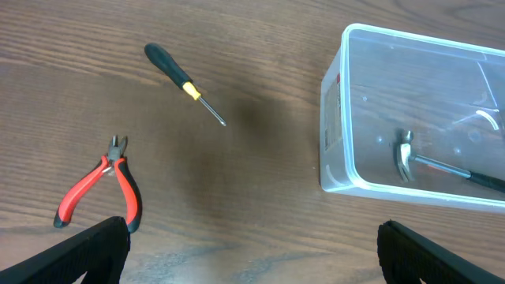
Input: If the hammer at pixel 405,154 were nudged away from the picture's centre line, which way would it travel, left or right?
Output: right
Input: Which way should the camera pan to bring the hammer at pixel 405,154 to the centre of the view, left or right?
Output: right
